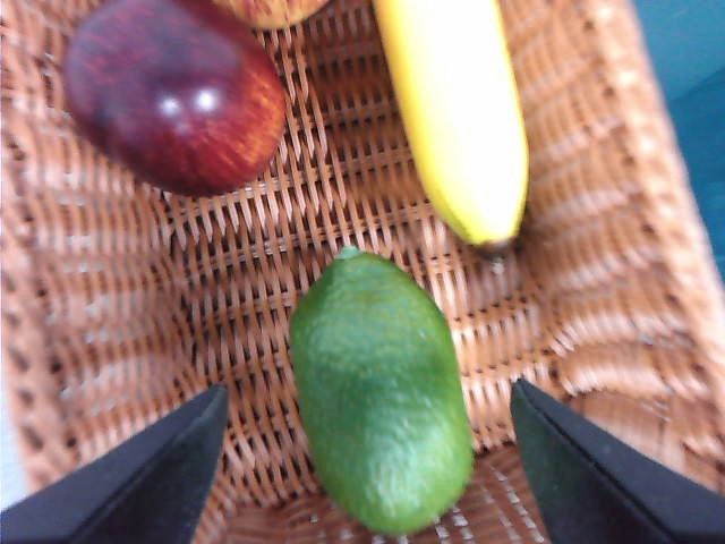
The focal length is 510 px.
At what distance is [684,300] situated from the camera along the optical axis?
0.472 ft

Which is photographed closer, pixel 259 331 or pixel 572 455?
pixel 572 455

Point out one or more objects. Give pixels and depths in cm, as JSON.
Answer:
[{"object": "avocado", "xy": [380, 390], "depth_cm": 13.9}, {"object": "wicker basket", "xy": [588, 283], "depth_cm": 17.2}]

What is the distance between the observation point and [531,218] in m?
0.190

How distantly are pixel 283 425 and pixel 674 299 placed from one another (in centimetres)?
13.7

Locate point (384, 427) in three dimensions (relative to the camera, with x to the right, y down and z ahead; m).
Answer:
(0.004, 0.042, 0.139)

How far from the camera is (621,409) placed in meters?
0.169

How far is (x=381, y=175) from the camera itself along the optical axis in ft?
0.654

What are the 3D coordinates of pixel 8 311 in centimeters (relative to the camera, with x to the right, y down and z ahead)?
(-10.3, 1.1, 14.6)

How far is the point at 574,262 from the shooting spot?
17.5 cm

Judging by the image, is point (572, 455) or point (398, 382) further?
point (398, 382)

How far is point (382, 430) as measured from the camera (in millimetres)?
138

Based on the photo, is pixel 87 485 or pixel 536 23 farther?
pixel 536 23

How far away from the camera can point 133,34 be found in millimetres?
141

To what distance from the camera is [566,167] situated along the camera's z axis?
0.561 ft

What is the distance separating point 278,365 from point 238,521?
0.187 ft

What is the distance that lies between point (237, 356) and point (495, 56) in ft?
0.455

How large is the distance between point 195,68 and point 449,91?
2.97 inches
